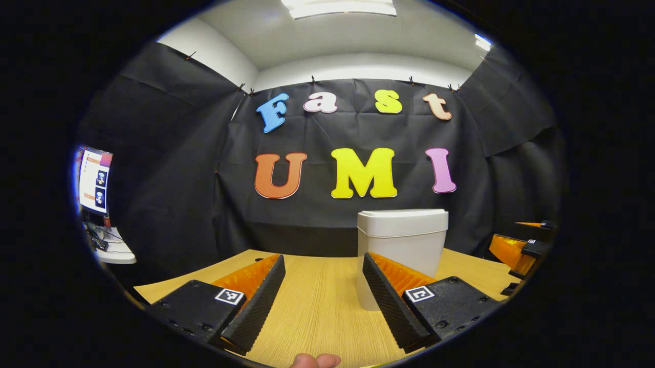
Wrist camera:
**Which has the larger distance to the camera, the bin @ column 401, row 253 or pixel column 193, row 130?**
Pixel column 193, row 130.

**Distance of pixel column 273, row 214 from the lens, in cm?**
About 79.4 centimeters.

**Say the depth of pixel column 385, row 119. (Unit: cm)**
About 85.9 centimeters.

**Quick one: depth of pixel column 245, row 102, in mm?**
About 934 millimeters.

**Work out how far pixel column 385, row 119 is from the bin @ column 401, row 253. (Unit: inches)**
About 34.5 inches.

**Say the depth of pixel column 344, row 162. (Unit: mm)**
About 832 millimeters.

